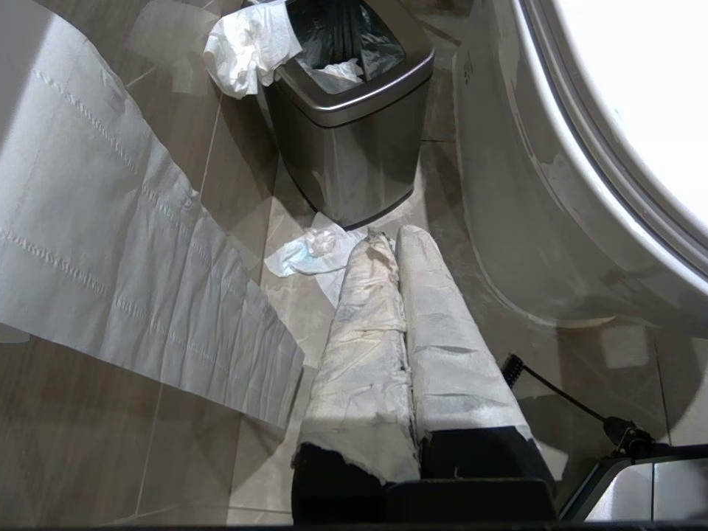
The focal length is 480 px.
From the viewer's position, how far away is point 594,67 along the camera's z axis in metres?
0.350

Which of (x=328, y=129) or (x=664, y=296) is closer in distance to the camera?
(x=664, y=296)

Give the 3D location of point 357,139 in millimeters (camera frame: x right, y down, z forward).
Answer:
(5, -166, 642)

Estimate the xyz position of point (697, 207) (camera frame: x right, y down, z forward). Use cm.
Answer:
(21.9, -3.7, 30.7)

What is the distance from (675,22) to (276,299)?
0.604 metres

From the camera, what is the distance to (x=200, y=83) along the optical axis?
22.17 inches

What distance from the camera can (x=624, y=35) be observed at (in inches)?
14.26

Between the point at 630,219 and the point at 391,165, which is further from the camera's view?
the point at 391,165

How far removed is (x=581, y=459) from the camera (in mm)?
626

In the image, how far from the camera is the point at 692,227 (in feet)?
1.011

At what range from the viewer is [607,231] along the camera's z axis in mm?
357

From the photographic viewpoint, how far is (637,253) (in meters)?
0.342

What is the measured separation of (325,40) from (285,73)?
0.154 m

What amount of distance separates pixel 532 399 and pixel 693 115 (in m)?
0.443

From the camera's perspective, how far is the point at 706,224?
303 millimetres

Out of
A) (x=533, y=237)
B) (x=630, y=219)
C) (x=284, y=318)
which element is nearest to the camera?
(x=630, y=219)

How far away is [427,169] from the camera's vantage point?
2.874 feet

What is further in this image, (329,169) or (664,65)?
(329,169)

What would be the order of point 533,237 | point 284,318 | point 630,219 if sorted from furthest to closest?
point 284,318 > point 533,237 > point 630,219

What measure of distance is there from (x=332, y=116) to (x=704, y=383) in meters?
0.624

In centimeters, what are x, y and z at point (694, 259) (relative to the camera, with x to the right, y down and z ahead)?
(22.2, -0.4, 31.4)

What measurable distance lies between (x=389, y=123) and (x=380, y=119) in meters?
0.019

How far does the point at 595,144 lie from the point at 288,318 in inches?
21.04
